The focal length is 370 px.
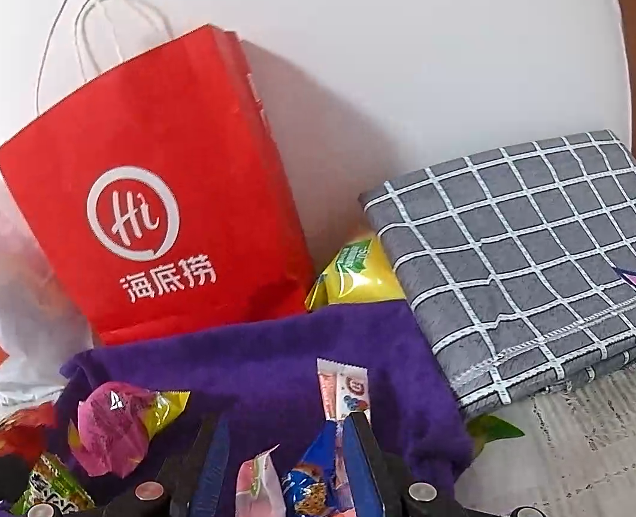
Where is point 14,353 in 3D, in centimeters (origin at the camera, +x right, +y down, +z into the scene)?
(-32.8, 8.7, 29.0)

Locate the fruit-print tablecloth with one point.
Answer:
(626,459)

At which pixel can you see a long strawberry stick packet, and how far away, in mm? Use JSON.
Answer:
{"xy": [342, 393], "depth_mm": 209}

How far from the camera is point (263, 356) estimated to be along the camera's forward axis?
0.300m

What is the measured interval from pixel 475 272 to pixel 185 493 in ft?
0.842

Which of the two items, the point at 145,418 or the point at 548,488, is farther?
the point at 145,418

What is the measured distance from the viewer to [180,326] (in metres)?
0.323

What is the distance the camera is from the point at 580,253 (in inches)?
10.60

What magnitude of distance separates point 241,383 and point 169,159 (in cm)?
18.7

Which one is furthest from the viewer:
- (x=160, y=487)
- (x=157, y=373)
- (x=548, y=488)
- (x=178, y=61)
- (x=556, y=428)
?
(x=157, y=373)

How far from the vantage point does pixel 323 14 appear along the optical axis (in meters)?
0.295

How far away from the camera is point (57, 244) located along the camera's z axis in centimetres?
27.7

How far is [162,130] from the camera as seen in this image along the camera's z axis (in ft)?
0.785

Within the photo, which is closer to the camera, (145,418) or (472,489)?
(472,489)

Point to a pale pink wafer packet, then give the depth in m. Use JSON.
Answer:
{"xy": [258, 510], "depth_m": 0.154}

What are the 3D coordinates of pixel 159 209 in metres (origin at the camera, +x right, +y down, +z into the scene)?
(-0.122, -0.041, 0.268)

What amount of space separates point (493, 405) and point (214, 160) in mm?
247

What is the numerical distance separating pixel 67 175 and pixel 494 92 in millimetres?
406

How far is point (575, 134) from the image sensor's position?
0.326 meters

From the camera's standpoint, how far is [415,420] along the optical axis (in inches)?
7.65

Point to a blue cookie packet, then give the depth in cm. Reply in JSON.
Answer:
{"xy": [309, 489], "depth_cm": 16.3}
